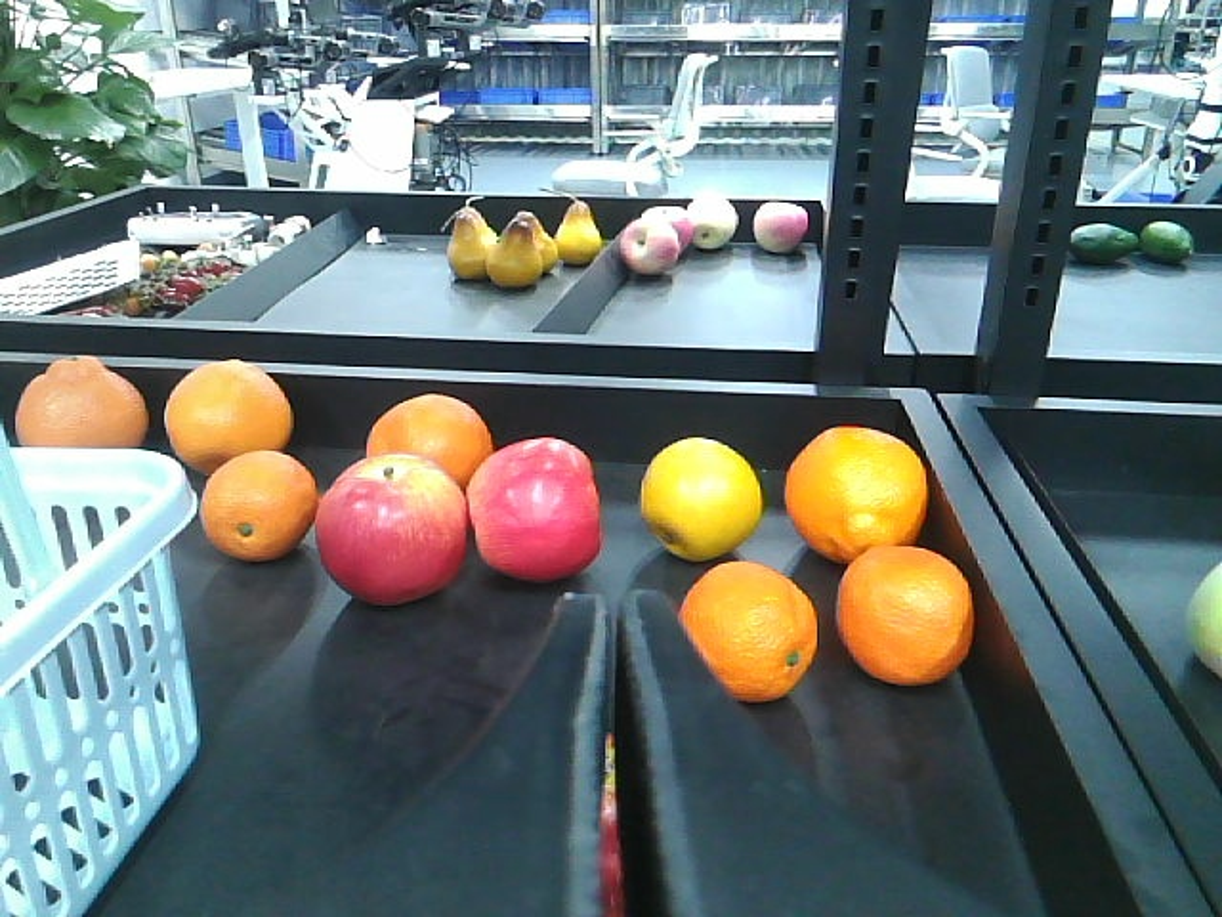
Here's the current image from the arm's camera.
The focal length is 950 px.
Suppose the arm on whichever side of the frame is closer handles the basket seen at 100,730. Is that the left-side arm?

yes

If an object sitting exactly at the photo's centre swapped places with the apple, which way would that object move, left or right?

left

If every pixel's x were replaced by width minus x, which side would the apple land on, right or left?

right

